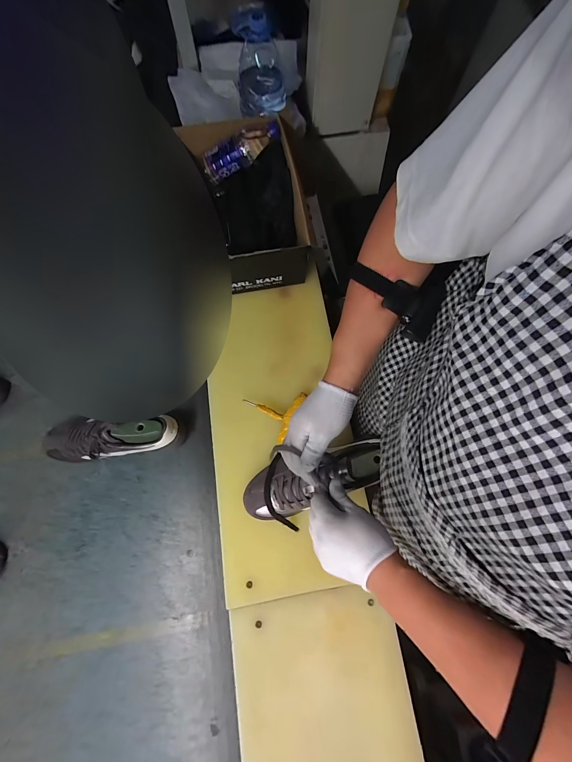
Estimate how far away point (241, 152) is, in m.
0.63
